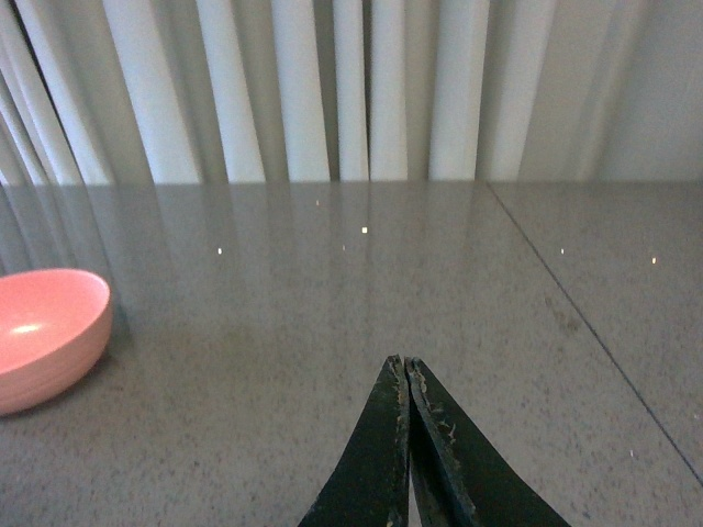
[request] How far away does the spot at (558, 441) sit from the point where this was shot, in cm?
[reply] about 28.6 cm
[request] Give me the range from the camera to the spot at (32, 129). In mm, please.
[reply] about 701 mm
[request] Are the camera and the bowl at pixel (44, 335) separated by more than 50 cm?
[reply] no
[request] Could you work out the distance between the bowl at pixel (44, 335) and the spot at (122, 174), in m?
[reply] about 0.471 m
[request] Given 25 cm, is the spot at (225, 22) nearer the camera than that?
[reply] no
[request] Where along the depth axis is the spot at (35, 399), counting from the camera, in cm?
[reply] about 29.6 cm
